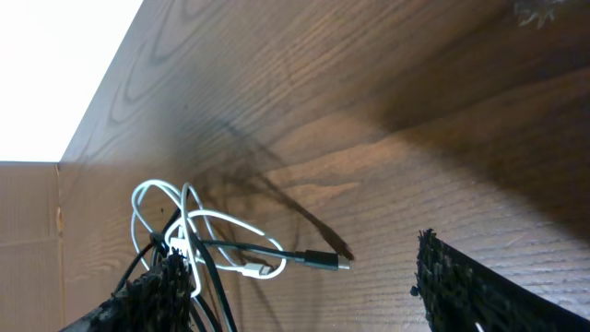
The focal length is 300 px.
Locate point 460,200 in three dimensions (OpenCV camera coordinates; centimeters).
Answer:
(7.7, 1.7, 13.7)

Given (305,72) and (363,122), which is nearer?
(363,122)

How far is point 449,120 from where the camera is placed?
0.141m

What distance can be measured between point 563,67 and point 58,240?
106.1 centimetres

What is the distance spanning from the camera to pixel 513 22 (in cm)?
12.4

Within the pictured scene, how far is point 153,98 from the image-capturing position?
0.387 m

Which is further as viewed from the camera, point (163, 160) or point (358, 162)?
point (163, 160)

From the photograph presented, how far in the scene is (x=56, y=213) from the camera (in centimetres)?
83.5

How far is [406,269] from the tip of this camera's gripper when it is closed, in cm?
8.6

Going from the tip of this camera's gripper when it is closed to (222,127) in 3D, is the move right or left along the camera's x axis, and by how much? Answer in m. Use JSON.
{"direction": "left", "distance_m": 0.063}

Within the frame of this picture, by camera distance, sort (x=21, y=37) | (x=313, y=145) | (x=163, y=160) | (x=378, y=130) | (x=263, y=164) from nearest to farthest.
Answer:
(x=378, y=130) < (x=313, y=145) < (x=263, y=164) < (x=163, y=160) < (x=21, y=37)

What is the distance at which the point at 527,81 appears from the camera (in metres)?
0.120

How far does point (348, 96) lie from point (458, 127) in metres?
0.064

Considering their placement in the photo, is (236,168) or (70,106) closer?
(236,168)

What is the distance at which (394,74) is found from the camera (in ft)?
0.525

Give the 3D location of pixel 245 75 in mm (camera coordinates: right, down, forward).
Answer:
(-39, -75, 251)

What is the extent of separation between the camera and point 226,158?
0.881 feet

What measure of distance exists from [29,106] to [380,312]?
2.460 ft

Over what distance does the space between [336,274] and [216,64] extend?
0.707ft

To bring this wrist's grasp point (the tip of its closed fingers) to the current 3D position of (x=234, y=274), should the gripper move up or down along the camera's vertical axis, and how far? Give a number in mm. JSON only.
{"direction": "down", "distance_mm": 60}

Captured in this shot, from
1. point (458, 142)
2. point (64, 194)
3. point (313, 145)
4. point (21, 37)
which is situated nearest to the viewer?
point (458, 142)

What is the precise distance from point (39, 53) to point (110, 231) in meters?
0.307

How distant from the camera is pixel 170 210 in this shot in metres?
0.347

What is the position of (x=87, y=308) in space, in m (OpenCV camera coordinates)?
(-0.424, 0.297, 0.612)

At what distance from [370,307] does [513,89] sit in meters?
0.129

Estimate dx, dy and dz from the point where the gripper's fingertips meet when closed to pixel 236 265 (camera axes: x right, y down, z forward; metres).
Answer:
(-0.047, 0.050, 0.157)

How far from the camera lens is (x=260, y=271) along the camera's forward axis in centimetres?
22.8
